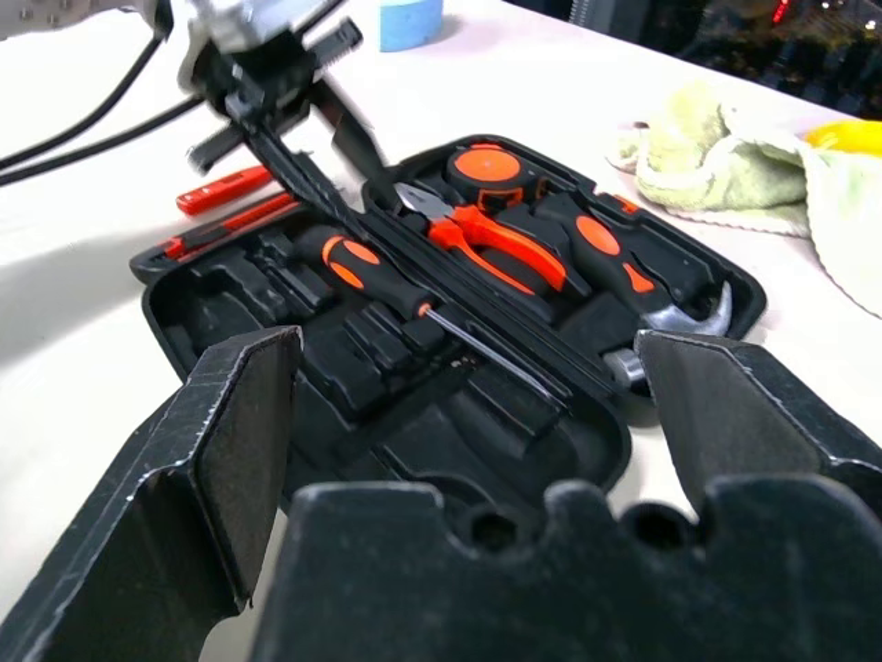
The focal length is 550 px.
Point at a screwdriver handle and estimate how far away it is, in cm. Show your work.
Location: (360, 268)
Edges: (354, 289), (376, 253)
Span in the image = √((376 - 354)² + (289 - 253)²) = 42 px
Actual span ≈ 2.5 cm
Depth = focal length × actual span / span in the image = 550 × 2.5 / 42 = 32.7 cm
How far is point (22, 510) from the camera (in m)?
0.230
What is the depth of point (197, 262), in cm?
30.6
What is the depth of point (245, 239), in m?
0.321
